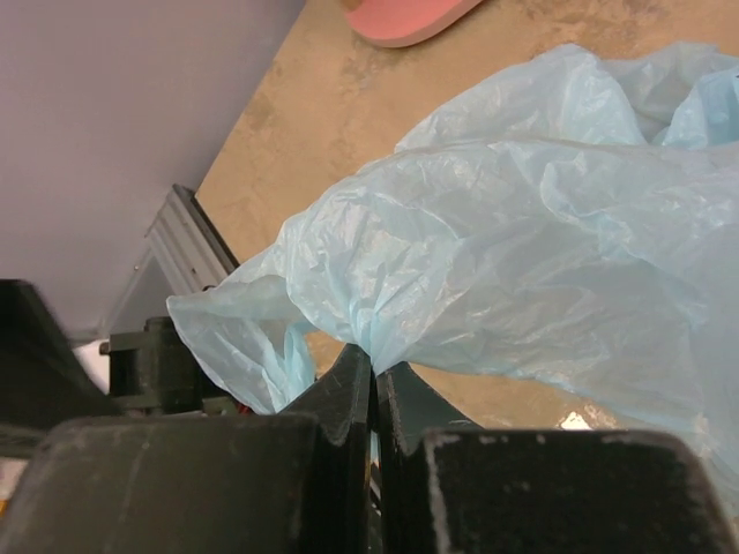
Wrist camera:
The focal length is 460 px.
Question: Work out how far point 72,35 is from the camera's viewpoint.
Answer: 17.9 inches

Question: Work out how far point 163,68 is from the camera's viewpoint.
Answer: 20.6 inches

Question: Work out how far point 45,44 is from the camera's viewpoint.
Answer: 17.6 inches

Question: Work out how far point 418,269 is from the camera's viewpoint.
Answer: 5.9 inches

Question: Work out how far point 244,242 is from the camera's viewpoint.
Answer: 21.7 inches

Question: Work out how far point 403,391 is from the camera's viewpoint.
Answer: 3.6 inches

